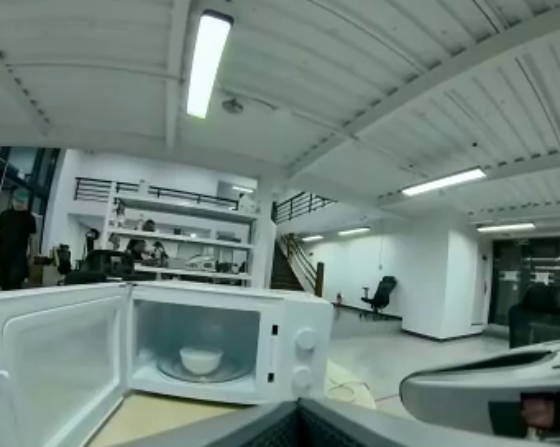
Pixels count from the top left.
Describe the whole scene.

A white microwave with its door open stands in the foreground, holding a pale bowl on a round plate. Behind it is a large indoor space with white walls, shelving, a staircase with railings and office chairs. Long bright lights hang from a ribbed ceiling, and a person in dark clothes stands at the far left.

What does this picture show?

It shows an open white microwave with a bowl inside, in a spacious white room with shelves, stairs and office chairs in the background.

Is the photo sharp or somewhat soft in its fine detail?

Somewhat soft

Could you estimate how far the spot at (x=416, y=293) is from the camera?

~15.4 feet

So is the bowl near (x=201, y=360) further from the camera than 0.7 feet, would you say? True or false?

True

